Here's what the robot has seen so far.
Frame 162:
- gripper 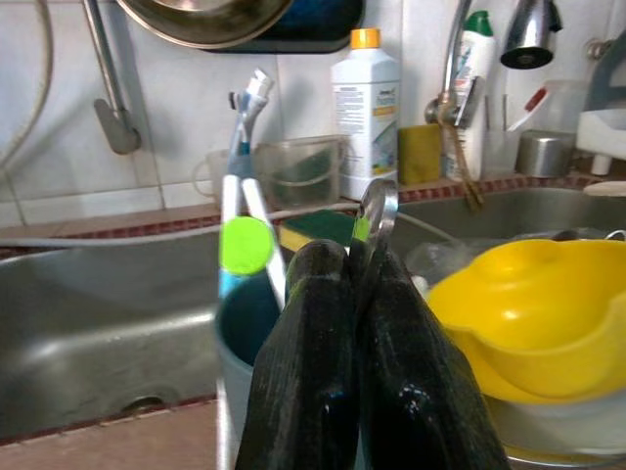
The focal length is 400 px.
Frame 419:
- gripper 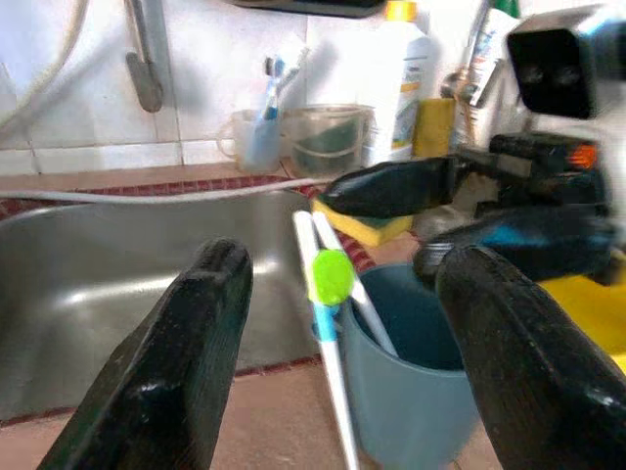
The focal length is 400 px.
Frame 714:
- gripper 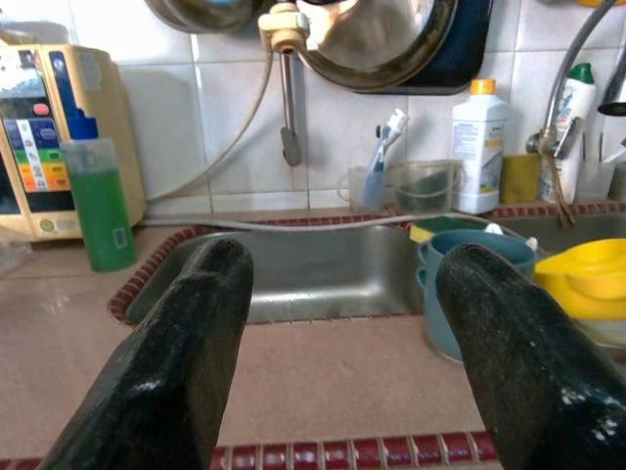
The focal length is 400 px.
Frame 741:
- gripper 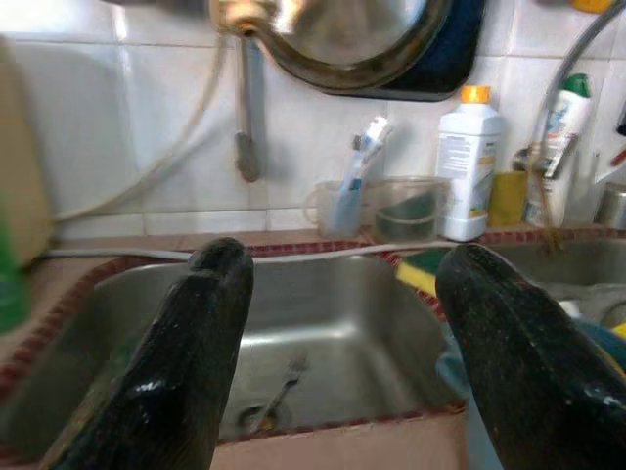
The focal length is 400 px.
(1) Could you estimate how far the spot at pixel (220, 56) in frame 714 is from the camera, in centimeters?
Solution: 68.5 centimeters
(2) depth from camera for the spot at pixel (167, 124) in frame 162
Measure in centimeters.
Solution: 55.4 centimeters
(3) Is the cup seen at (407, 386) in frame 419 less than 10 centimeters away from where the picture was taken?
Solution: no
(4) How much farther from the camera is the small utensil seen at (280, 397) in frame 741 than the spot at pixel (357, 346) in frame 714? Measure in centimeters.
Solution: 16.2 centimeters
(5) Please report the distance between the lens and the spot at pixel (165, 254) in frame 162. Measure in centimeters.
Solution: 52.2 centimeters
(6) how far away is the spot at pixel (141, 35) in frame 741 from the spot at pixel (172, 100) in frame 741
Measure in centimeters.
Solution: 8.9 centimeters
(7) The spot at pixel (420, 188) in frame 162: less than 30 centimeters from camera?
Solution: no
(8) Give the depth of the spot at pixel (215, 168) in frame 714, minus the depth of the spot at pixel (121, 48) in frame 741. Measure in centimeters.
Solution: 22.2 centimeters
